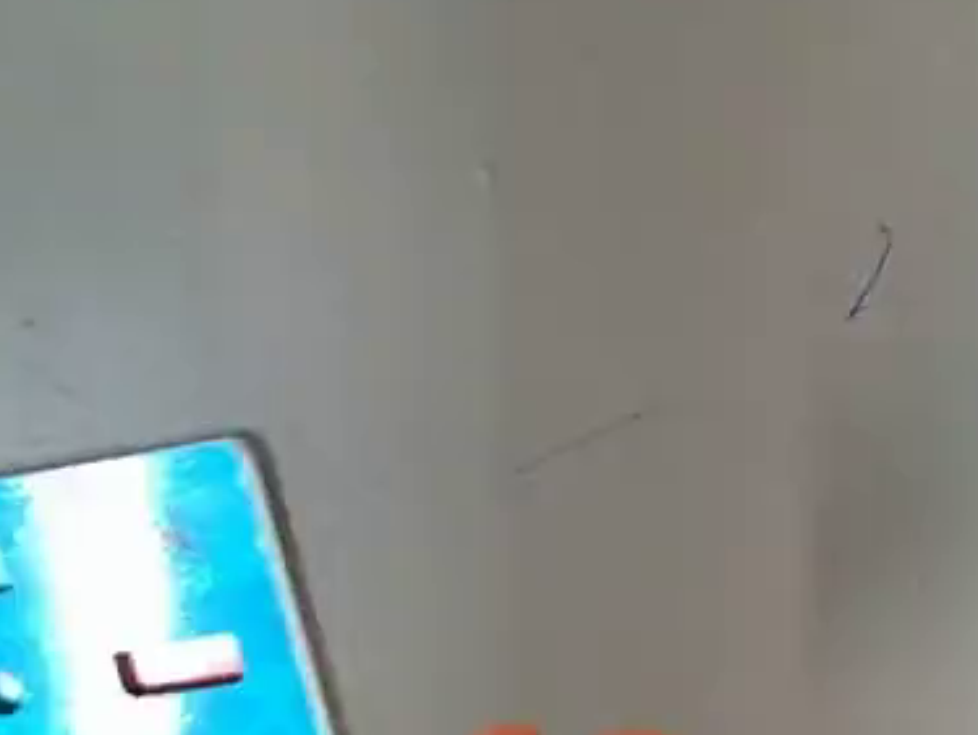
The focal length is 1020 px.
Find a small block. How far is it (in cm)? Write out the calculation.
Pixel: (202, 660)
Opposite edges: (121, 676), (242, 655)
Span in pixels = √((242 - 121)² + (676 - 655)²) = 123 px
True span ≈ 3.2 cm
Depth = focal length × true span / span in pixels = 1020 × 3.2 / 123 = 26.5 cm
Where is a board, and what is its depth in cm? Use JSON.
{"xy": [69, 731], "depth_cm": 25.4}
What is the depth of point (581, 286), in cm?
22.7
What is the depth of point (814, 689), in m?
0.243
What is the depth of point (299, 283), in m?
0.231
